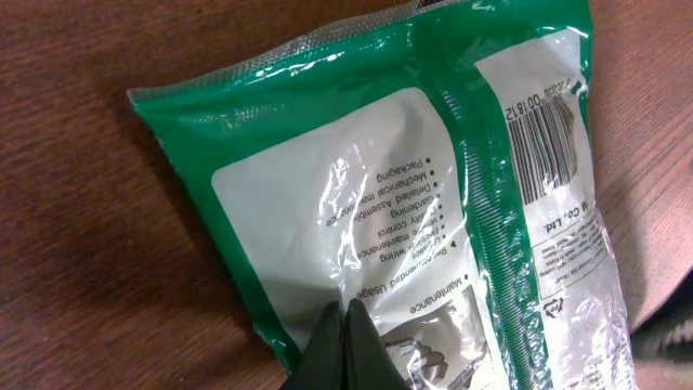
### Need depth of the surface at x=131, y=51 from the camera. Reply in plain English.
Estimated at 7 centimetres.

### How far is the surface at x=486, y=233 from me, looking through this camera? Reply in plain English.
Maybe 11 centimetres.

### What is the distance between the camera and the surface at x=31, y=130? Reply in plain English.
Its depth is about 7 centimetres.

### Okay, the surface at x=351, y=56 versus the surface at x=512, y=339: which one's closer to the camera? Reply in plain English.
It looks like the surface at x=351, y=56 is nearer.

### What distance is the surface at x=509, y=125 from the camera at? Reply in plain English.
Roughly 11 centimetres from the viewpoint.

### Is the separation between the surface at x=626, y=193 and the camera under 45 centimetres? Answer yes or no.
yes

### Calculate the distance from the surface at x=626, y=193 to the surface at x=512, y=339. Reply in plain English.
Approximately 12 centimetres.

